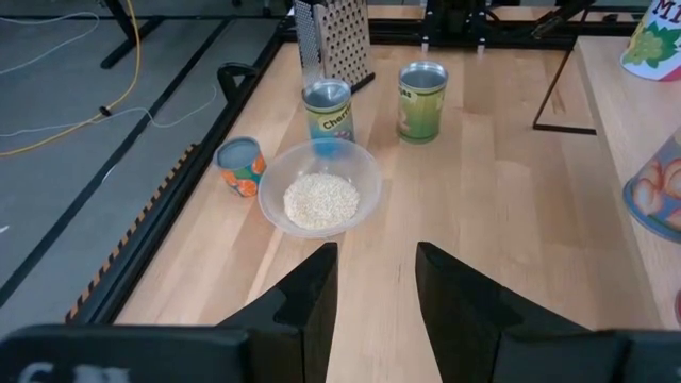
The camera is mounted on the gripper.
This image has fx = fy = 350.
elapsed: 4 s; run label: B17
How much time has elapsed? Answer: 4 s
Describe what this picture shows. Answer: A black gripper points toward a wooden tabletop holding a bowl of small white grains, several cans and a metal grater.
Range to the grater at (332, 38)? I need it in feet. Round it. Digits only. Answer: 2
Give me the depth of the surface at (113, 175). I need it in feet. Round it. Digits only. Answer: 6
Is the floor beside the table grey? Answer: Yes, the floor beside the table is grey.
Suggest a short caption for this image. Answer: Robot gripper facing a bowl and cans
